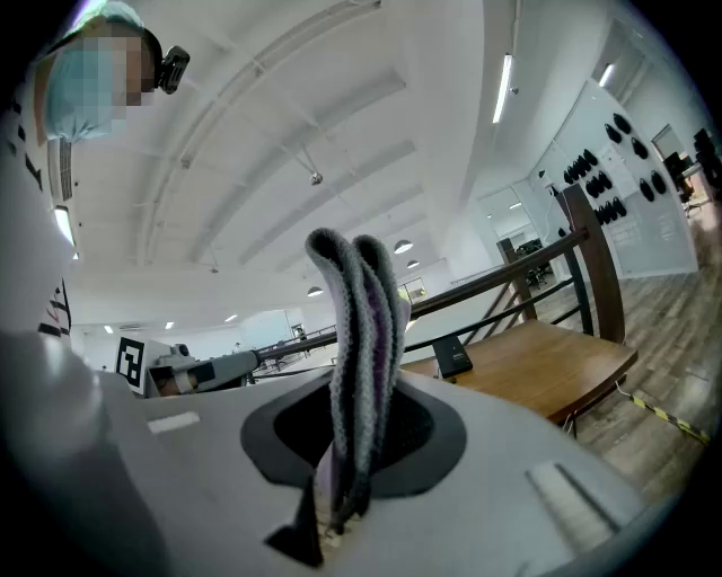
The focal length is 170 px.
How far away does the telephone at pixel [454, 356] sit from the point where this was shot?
0.71 m from the camera.

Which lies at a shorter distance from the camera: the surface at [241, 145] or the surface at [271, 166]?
That would be the surface at [241, 145].

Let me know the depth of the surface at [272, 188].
Close to 3.12 m.

